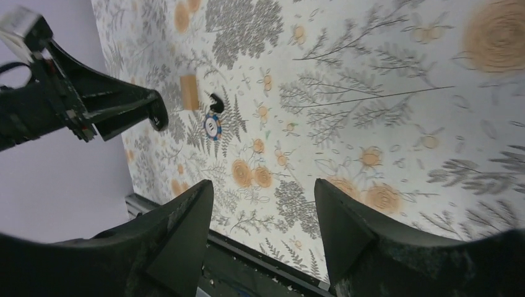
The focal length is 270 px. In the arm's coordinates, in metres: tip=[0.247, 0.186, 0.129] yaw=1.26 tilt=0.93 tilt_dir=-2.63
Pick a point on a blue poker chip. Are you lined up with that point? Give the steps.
Blue poker chip: at (212, 122)
Where the gripper would land if it went straight down: (364, 142)
Gap right in the image ≈ -0.219 m
Gap up in the image ≈ -0.011 m (measured in the arm's xy plane; from this camera angle, the point appears above the landing spot)
Image right, in the arm's axes = (cos(yaw), sin(yaw)) = (cos(1.26), sin(1.26)) = (0.306, 0.952)
Image up, in the arm's axes = (-sin(yaw), cos(yaw)) = (-0.952, 0.306)
Move = gap right × image right + gap up × image up = -0.219 × (0.306, 0.952) + (-0.011) × (-0.952, 0.306) = (-0.057, -0.212) m
Target = tip + move = (0.247, 0.186) + (-0.057, -0.212) = (0.190, -0.026) m
Distance to move = √((-0.057)² + (-0.212)²) = 0.220 m
Lined up (within 0.02 m)? 0.220 ≥ 0.02, so no
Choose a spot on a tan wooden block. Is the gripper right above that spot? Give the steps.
Tan wooden block: at (188, 80)
Where the gripper would land if it went straight down: (364, 142)
Gap right in the image ≈ -0.259 m
Gap up in the image ≈ 0.047 m
Image right, in the arm's axes = (cos(yaw), sin(yaw)) = (cos(1.26), sin(1.26)) = (0.306, 0.952)
Image up, in the arm's axes = (-sin(yaw), cos(yaw)) = (-0.952, 0.306)
Move = gap right × image right + gap up × image up = -0.259 × (0.306, 0.952) + 0.047 × (-0.952, 0.306) = (-0.124, -0.232) m
Target = tip + move = (0.247, 0.186) + (-0.124, -0.232) = (0.123, -0.046) m
Distance to move = √((-0.124)² + (-0.232)²) = 0.263 m
Lined up (within 0.02 m)? 0.263 ≥ 0.02, so no
